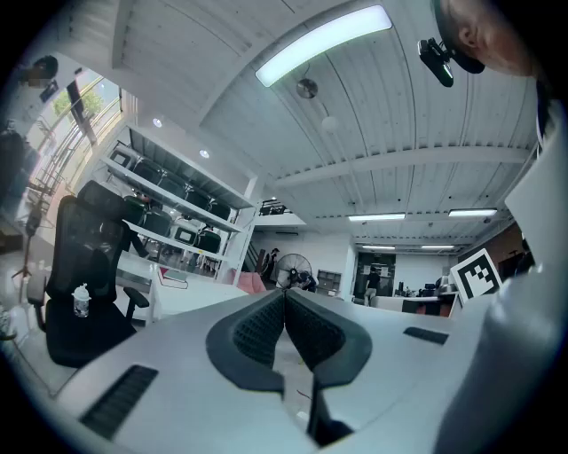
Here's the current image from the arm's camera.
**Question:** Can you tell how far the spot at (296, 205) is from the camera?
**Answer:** about 4013 mm

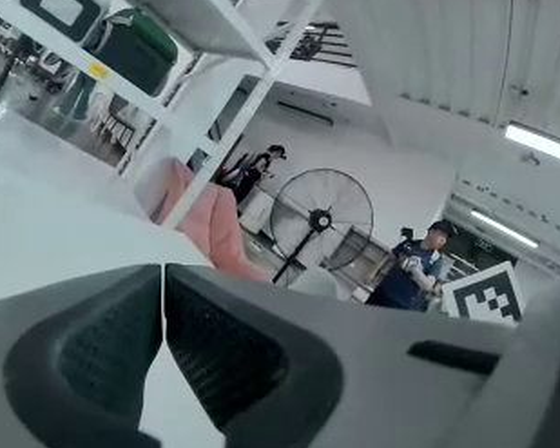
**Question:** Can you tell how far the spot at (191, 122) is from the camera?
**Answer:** about 1490 mm

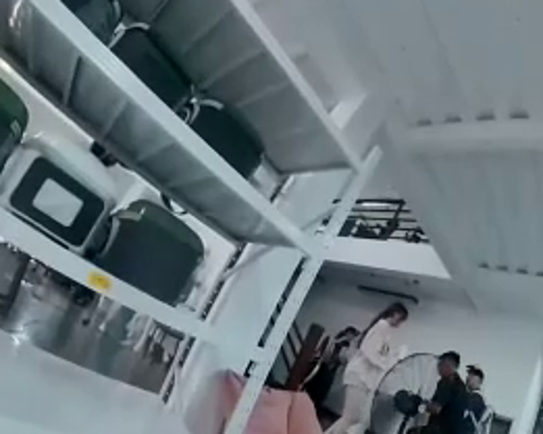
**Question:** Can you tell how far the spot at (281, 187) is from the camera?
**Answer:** about 1964 mm

